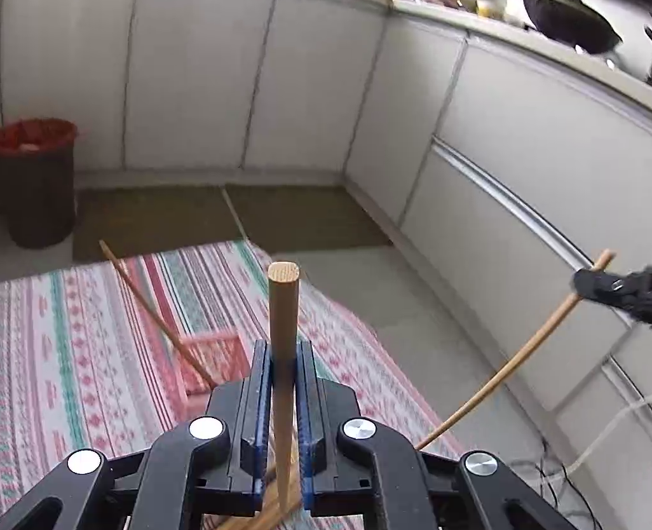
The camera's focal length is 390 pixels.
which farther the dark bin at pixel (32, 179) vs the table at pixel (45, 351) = dark bin
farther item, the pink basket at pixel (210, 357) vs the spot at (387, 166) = spot at (387, 166)
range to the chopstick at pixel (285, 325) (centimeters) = 10.5
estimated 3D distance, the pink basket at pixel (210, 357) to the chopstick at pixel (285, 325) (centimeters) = 31.2
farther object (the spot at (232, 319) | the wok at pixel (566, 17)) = wok at pixel (566, 17)
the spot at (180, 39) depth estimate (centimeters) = 91.5
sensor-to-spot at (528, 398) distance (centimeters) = 83.9
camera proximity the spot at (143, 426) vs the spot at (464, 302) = spot at (143, 426)
